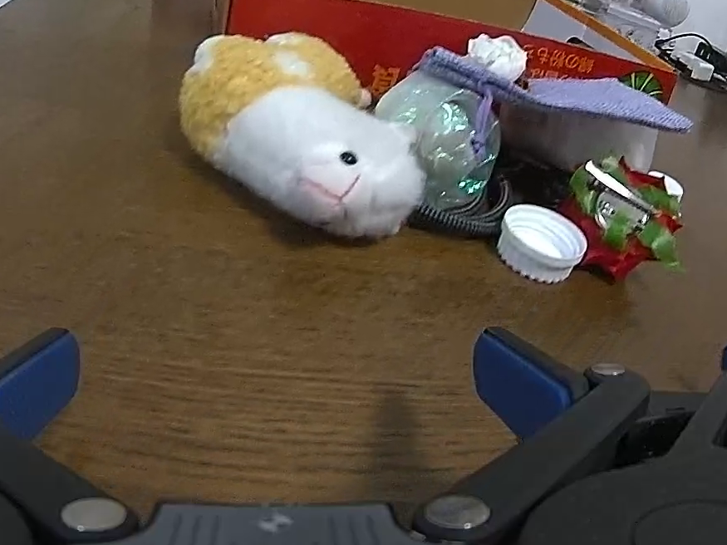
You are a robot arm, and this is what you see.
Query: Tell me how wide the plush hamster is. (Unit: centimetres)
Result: 11.5cm
